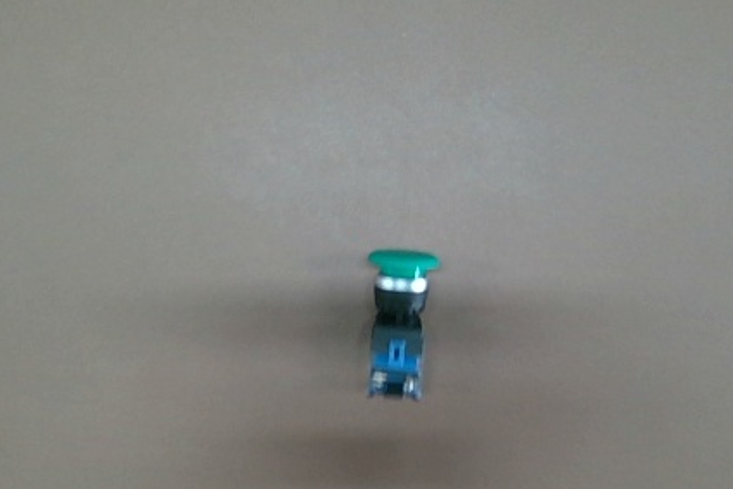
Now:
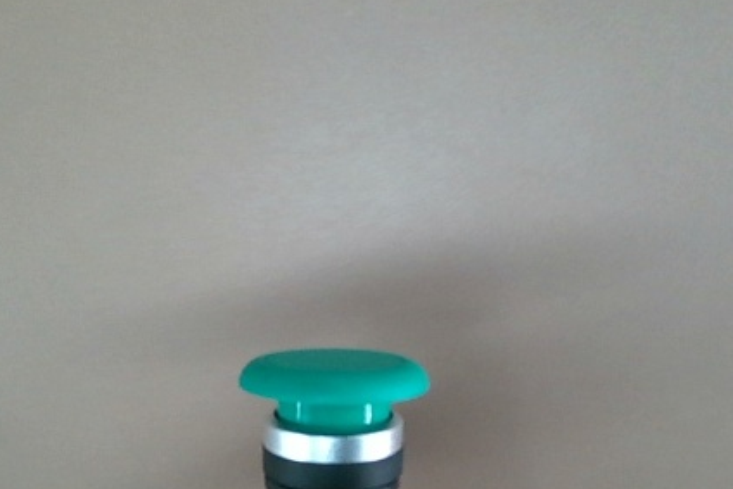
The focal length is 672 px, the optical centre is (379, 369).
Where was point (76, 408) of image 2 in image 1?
[6, 247]
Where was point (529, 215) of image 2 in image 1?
[445, 178]
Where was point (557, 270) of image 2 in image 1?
[458, 233]
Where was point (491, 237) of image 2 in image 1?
[408, 189]
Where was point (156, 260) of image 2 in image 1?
[110, 131]
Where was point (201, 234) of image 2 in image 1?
[156, 119]
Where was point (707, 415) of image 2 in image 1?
[558, 396]
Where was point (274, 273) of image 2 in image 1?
[211, 171]
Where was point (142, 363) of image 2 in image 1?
[75, 221]
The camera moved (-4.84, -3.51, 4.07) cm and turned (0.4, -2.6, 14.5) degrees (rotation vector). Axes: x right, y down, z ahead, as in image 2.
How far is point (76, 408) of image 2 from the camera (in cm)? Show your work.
Same point in image 1: (6, 247)
Lens distortion: small
With the camera's turn undone = (6, 247) rotated by (-0.4, 2.6, -14.5) degrees = (28, 346)
Parallax in y = 346 − 408 = -62 px
Pixels from centre = 346 − 369 = -23 px
Depth = (focal length × move down − pixels from centre × move ahead) ÷ parallax = (672 × (-3.51) − (-23) × 4.07) ÷ (-62) = (-2358.72 − (-93.61)) ÷ (-62) = -2265.11 ÷ (-62) = 36.5 cm
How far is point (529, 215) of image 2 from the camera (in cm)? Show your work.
Same point in image 1: (445, 178)
Lens distortion: small
With the camera's turn undone = (445, 178) rotated by (-0.4, 2.6, -14.5) degrees = (426, 168)
Parallax in x = 426 − 529 = -103 px
Pixels from centre = 426 − 379 = 47 px
Depth = (focal length × move right − pixels from centre × move ahead) ÷ parallax = (672 × (-4.84) − 47 × 4.07) ÷ (-103) = (-3252.48 − 191.29) ÷ (-103) = -3443.77 ÷ (-103) = 33.4 cm
